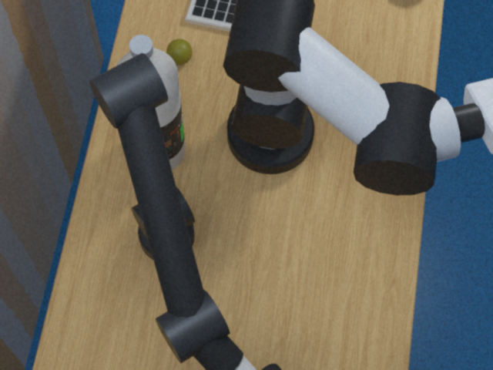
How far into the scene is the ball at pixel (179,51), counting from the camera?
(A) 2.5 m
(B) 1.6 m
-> (B)
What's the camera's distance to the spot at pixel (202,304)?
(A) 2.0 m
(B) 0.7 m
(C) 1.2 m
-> (C)
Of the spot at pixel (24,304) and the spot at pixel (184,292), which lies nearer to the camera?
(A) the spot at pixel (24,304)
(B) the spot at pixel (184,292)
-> (B)
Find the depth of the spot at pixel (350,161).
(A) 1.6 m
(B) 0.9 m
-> (A)
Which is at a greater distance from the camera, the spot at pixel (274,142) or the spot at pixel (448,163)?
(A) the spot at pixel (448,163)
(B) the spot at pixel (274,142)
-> (A)
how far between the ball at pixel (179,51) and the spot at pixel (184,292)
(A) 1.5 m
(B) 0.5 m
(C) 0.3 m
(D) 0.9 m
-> (B)
